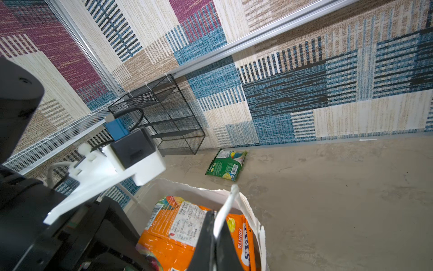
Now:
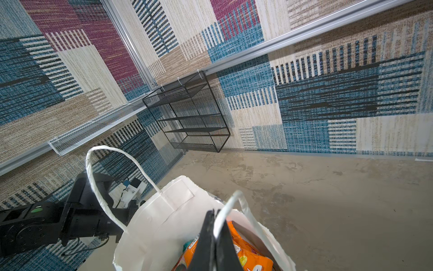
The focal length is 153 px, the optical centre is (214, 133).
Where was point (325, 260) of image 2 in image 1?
[296, 239]
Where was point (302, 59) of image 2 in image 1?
[262, 59]
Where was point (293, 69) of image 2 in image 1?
[256, 69]
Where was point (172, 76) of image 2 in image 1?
[139, 81]
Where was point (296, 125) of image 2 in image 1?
[264, 120]
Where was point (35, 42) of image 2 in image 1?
out of view
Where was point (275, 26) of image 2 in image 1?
[236, 28]
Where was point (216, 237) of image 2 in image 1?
on the gripper
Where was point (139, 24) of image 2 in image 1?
[95, 27]
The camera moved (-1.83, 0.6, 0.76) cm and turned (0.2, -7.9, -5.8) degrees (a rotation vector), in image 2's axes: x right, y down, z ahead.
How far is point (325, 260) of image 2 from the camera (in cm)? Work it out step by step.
Same point in image 1: (296, 239)
Lens distortion: small, but non-square pixels can throw off triangulation
Estimated depth ≈ 31.1 cm
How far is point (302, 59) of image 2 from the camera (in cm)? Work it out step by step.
Same point in image 1: (262, 59)
Lens distortion: small
Without the rotation = (262, 59) rotated by (-0.2, 7.9, 5.8) degrees = (294, 62)
Shift in x = 294 − 302 = -8 px, too small to triangulate
Estimated depth ≈ 45.4 cm
